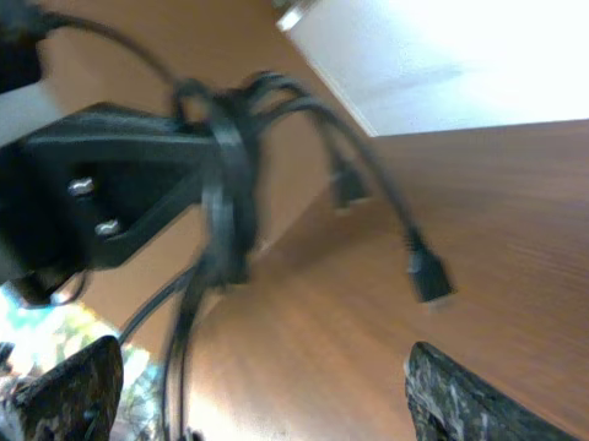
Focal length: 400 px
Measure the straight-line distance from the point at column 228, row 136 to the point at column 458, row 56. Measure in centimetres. 65.4 cm
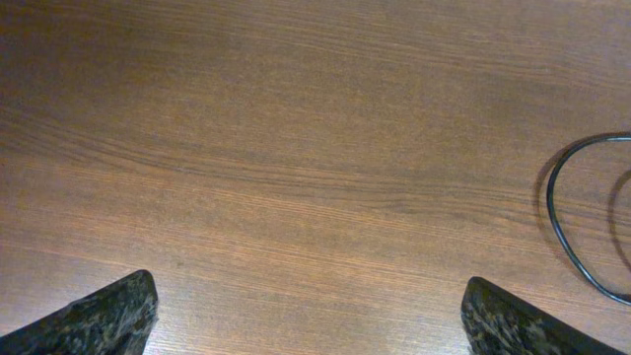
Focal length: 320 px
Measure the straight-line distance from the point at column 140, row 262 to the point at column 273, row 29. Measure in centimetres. 30.4 cm
